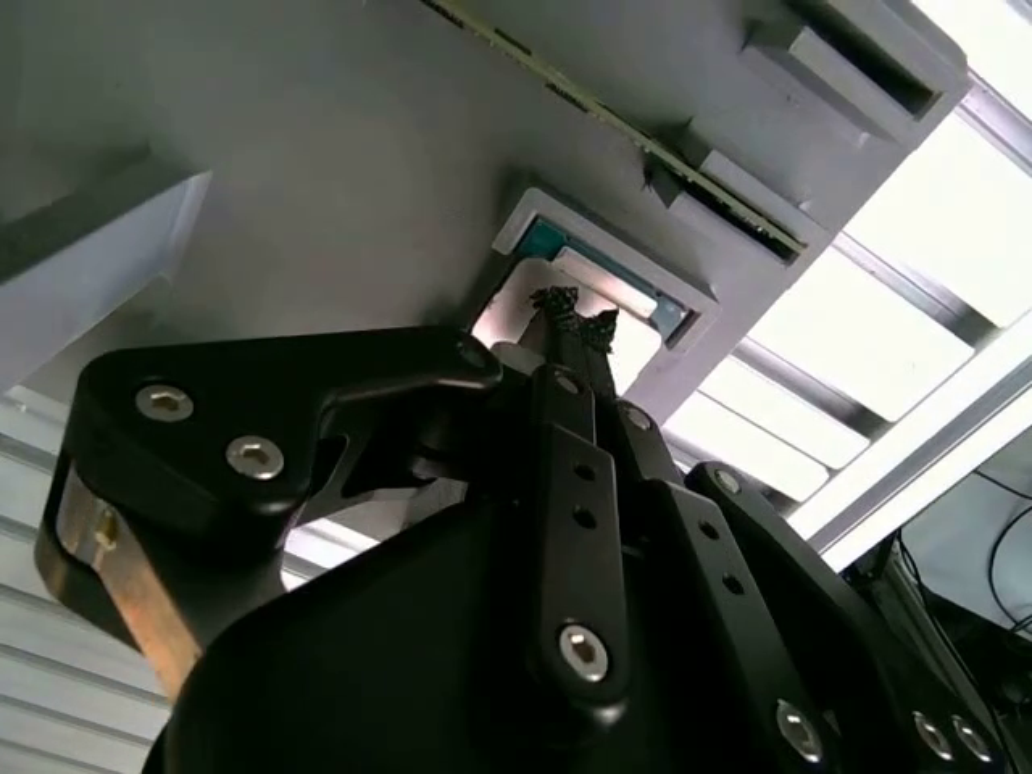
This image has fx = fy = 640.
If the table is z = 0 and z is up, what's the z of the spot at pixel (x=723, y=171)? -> About 2.7 centimetres
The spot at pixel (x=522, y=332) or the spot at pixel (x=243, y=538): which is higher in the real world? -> The spot at pixel (x=243, y=538)
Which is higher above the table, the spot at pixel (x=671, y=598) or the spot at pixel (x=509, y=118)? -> The spot at pixel (x=671, y=598)
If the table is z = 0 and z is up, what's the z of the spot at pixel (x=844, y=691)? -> About 11.1 centimetres
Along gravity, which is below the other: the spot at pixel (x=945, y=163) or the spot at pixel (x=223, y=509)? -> The spot at pixel (x=945, y=163)
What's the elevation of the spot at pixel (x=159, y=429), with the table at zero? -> About 10.2 centimetres
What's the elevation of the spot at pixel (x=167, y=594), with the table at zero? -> About 11.6 centimetres
